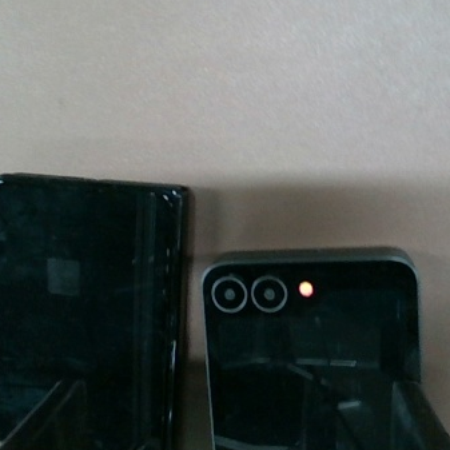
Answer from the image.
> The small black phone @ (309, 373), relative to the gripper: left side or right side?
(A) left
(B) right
(B) right
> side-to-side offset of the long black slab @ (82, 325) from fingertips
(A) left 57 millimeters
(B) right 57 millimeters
(A) left 57 millimeters
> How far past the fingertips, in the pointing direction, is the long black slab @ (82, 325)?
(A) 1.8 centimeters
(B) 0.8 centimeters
(A) 1.8 centimeters
